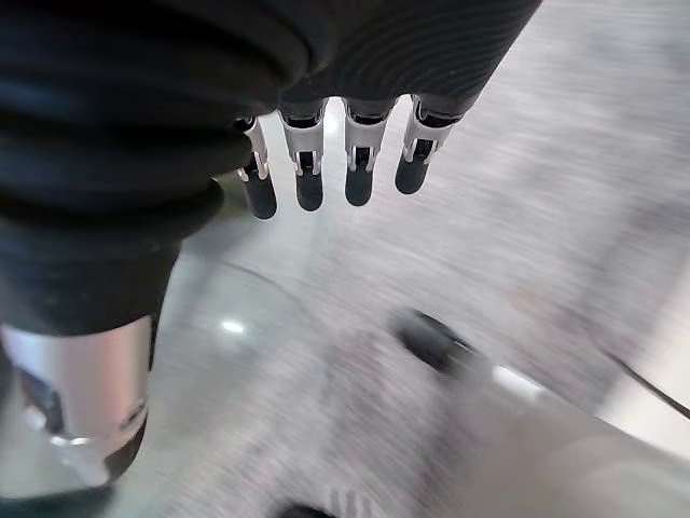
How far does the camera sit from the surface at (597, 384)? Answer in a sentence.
It's roughly 58.9 centimetres from the lens.
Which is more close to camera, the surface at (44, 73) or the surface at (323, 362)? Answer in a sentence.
That would be the surface at (44, 73).
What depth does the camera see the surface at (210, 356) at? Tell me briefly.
Close to 65.5 centimetres.
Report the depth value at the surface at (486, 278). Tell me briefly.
63.3 centimetres from the camera.
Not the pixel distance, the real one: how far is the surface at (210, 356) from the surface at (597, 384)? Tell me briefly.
approx 68.8 centimetres
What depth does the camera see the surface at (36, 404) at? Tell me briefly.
Looks like 7.3 centimetres.
